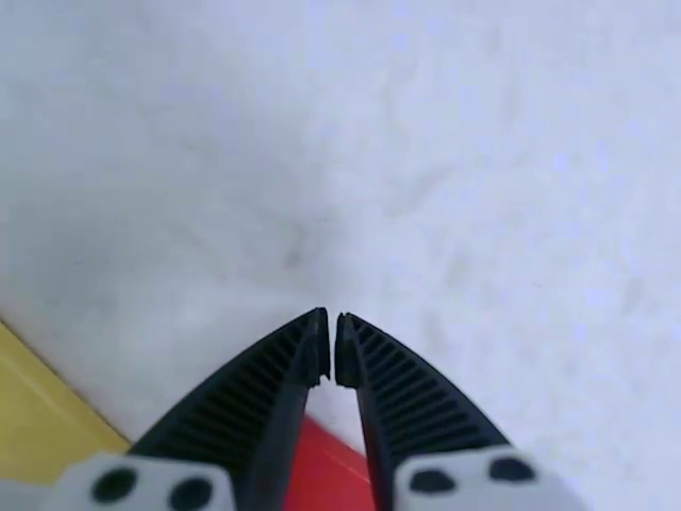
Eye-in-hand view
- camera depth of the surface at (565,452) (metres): 0.14
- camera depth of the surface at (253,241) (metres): 0.13
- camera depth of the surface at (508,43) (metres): 0.11
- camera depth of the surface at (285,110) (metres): 0.12
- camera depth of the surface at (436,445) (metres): 0.08
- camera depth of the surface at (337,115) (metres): 0.12
